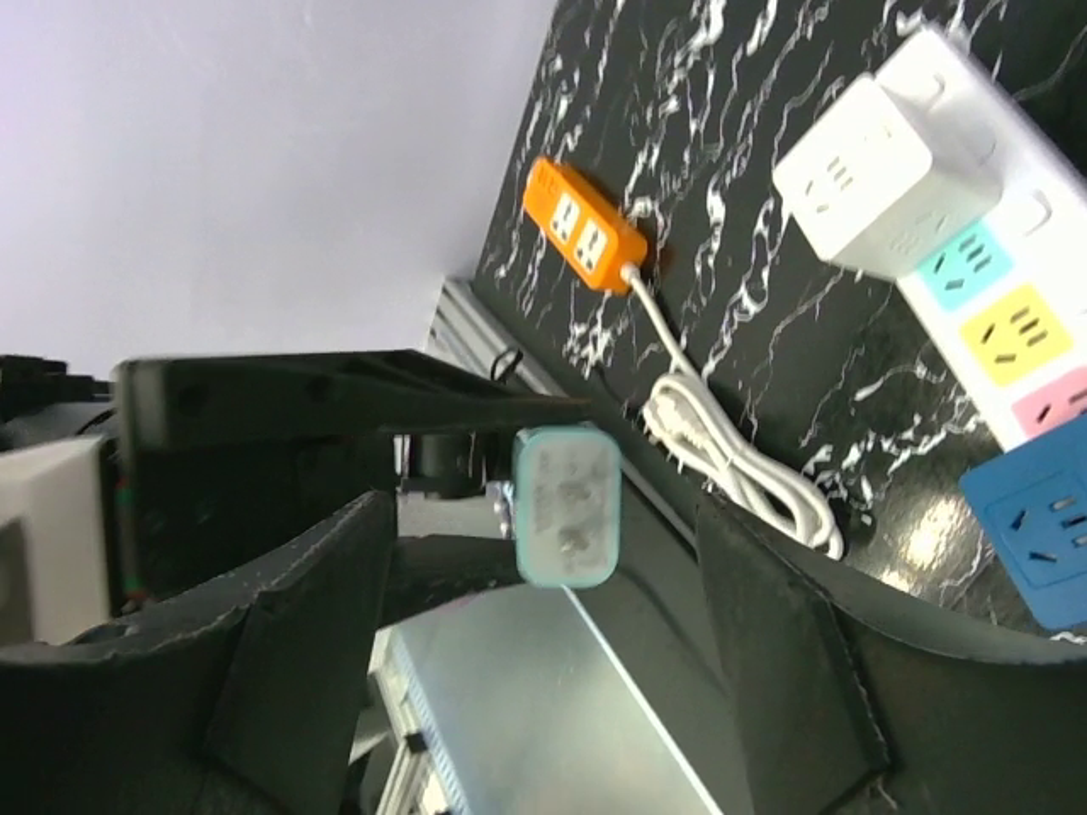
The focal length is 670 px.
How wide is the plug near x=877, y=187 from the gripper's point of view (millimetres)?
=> 80
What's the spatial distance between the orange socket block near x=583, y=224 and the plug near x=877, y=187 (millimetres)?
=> 299
